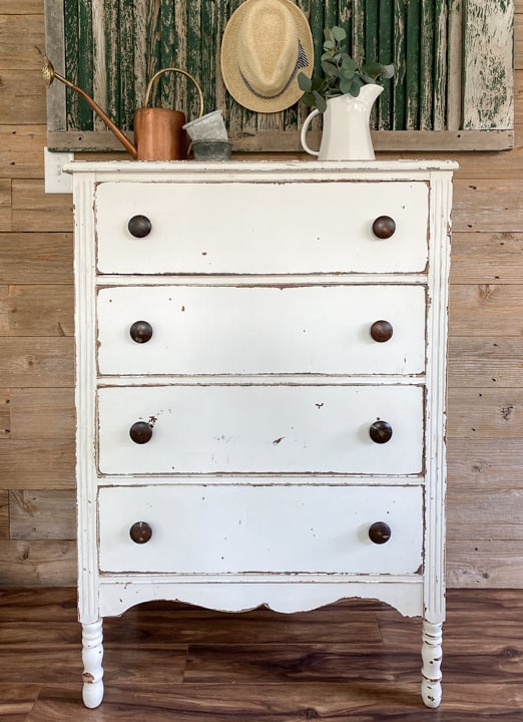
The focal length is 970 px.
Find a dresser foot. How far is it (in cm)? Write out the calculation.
Pixel: (92, 664)
Endpoints: (91, 708), (94, 622)
Apparent size = √((94 - 91)² + (708 - 622)²) = 86 px
Physical size ≈ 17.9 cm
Depth = focal length × physical size / apparent size = 970 × 17.9 / 86 = 201.9 cm
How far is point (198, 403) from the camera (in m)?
1.97
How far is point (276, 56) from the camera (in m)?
2.35
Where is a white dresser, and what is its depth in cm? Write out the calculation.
Pixel: (259, 390)
Endpoints: (259, 603), (264, 161)
Apparent size = √((264 - 259)² + (603 - 161)²) = 442 px
Physical size ≈ 89.3 cm
Depth = focal length × physical size / apparent size = 970 × 89.3 / 442 = 196.0 cm
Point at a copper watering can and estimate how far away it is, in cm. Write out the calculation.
Pixel: (146, 121)
Endpoints: (42, 73), (186, 143)
Apparent size = √((186 - 42)² + (143 - 73)²) = 160 px
Physical size ≈ 35.7 cm
Depth = focal length × physical size / apparent size = 970 × 35.7 / 160 = 216.4 cm
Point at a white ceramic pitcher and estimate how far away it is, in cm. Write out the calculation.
Pixel: (346, 126)
Endpoints: (323, 159), (375, 83)
Apparent size = √((375 - 323)² + (159 - 83)²) = 92 px
Physical size ≈ 19.7 cm
Depth = focal length × physical size / apparent size = 970 × 19.7 / 92 = 207.7 cm
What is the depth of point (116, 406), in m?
1.97
